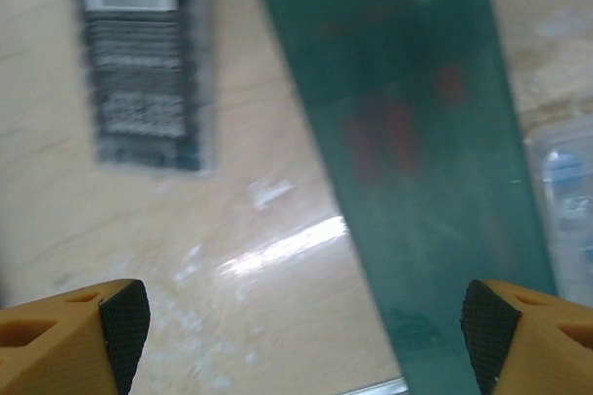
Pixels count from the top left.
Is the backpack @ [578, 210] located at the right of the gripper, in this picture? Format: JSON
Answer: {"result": true}
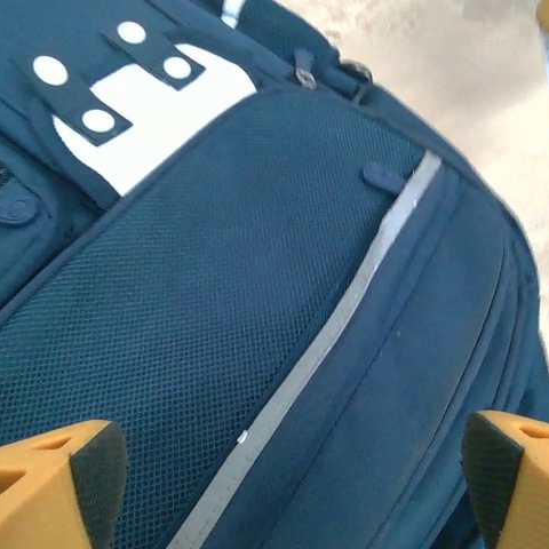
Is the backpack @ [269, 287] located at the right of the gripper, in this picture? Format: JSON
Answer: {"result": false}
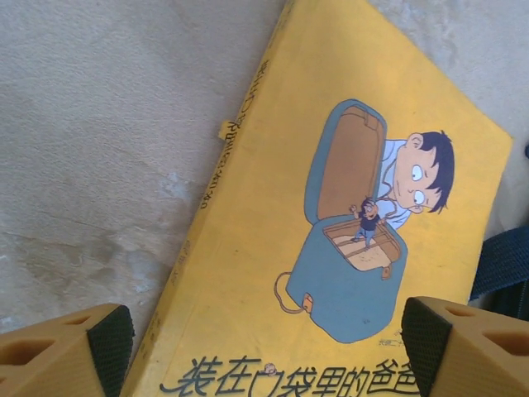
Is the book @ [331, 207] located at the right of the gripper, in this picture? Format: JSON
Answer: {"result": true}
